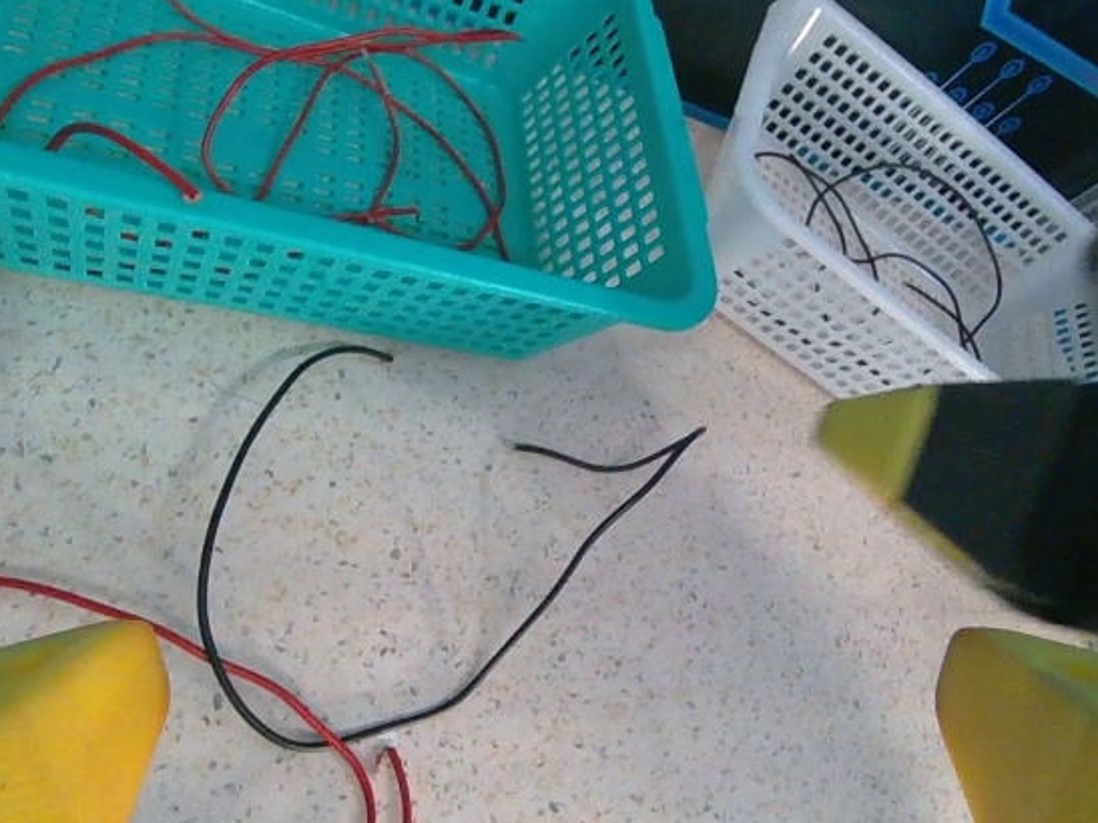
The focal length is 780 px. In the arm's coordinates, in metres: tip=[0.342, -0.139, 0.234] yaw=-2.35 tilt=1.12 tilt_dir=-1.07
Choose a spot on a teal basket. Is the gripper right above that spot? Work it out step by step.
Teal basket: pixel (607, 217)
Where the gripper would land: (215, 793)
Gap right in the image ≈ 0.116 m
Gap up in the image ≈ 0.254 m
Image right, in the arm's axes = (cos(yaw), sin(yaw)) = (cos(-2.35), sin(-2.35)) = (-0.703, -0.711)
Image up, in the arm's axes = (-sin(yaw), cos(yaw)) = (0.711, -0.703)
Move = gap right × image right + gap up × image up = 0.116 × (-0.703, -0.711) + 0.254 × (0.711, -0.703) = (0.099, -0.261) m
Target = tip + move = (0.342, -0.139) + (0.099, -0.261) = (0.441, -0.400) m
Length of the move = √(0.099² + (-0.261)²) = 0.279 m
Lined up (within 0.02 m)? 0.279 ≥ 0.02, so no
